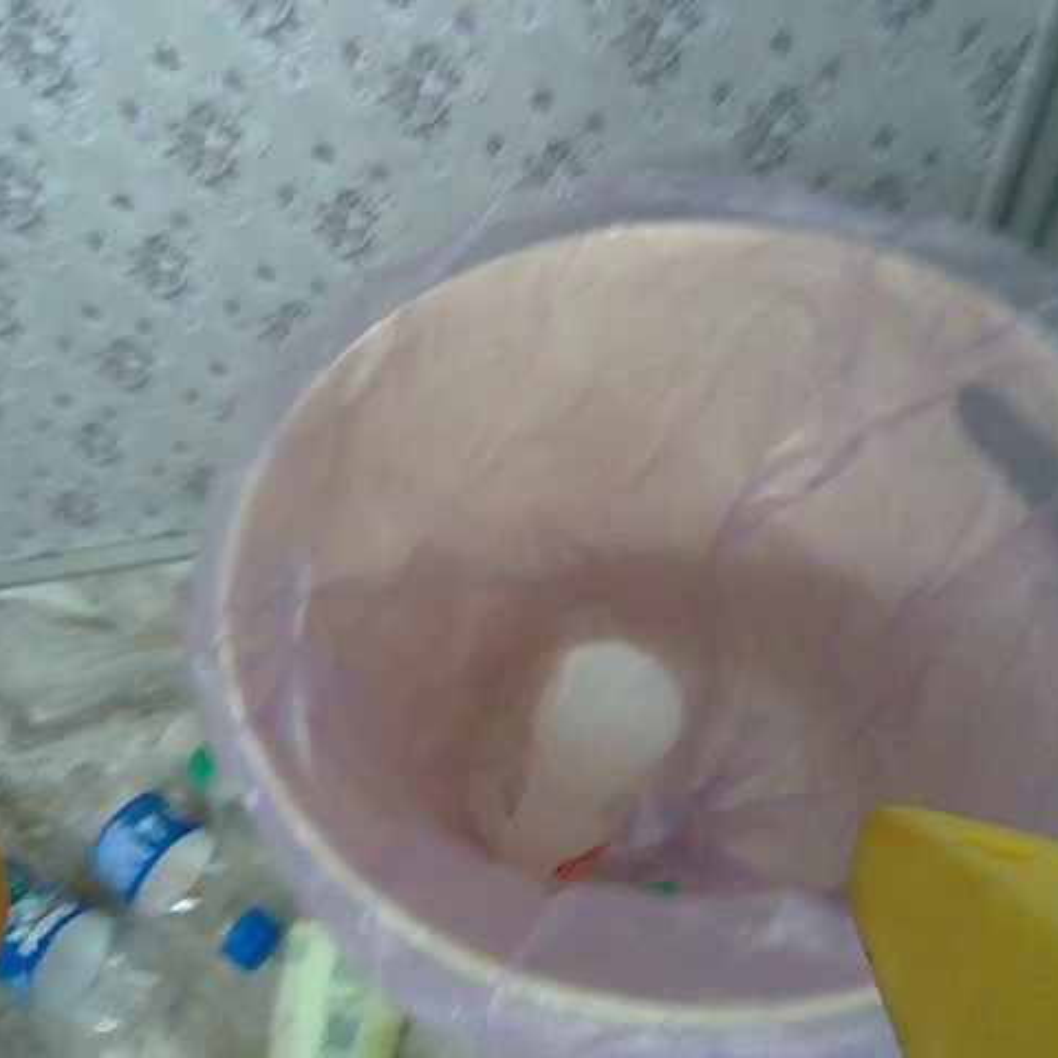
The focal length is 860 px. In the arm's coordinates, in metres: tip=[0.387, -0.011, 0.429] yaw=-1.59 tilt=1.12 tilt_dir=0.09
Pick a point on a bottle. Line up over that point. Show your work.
Bottle: pixel (609, 704)
Spot straight below the gripper: (550, 1021)
Gap right in the image ≈ 0.023 m
Gap up in the image ≈ 0.120 m
Image right, in the arm's axes = (cos(yaw), sin(yaw)) = (cos(-1.59), sin(-1.59)) = (-0.019, -1.000)
Image up, in the arm's axes = (-sin(yaw), cos(yaw)) = (1.000, -0.019)
Move = gap right · image right + gap up · image up = 0.023 · (-0.019, -1.000) + 0.120 · (1.000, -0.019) = (0.120, -0.025) m
Target = tip + move = (0.387, -0.011) + (0.120, -0.025) = (0.507, -0.036) m
Distance to move = √(0.120² + (-0.025)²) = 0.123 m
Already lined up (within 0.02 m)? 0.123 ≥ 0.02, so no
